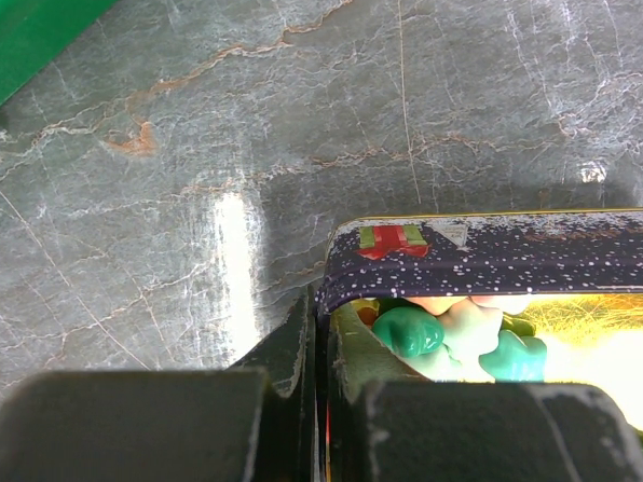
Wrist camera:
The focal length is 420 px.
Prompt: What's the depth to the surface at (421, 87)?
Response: 0.164 meters.

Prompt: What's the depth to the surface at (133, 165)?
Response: 0.164 meters.

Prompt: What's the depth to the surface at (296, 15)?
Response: 0.156 meters.

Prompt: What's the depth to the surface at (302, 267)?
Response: 0.176 meters.

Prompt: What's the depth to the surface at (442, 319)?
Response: 0.144 meters.

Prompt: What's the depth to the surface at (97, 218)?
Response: 0.168 meters.

